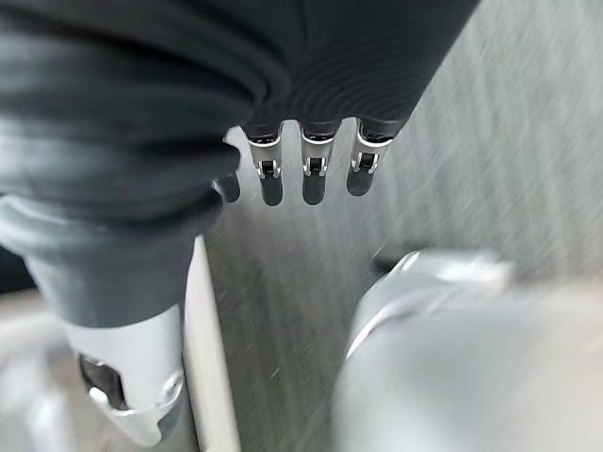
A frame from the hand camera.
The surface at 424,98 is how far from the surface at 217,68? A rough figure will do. That's roughly 23 in.
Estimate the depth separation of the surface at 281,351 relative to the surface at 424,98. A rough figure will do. It's 6 in farther away.
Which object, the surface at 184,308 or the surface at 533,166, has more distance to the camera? My answer is the surface at 533,166.
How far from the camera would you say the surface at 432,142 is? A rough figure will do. About 21 in from the camera.
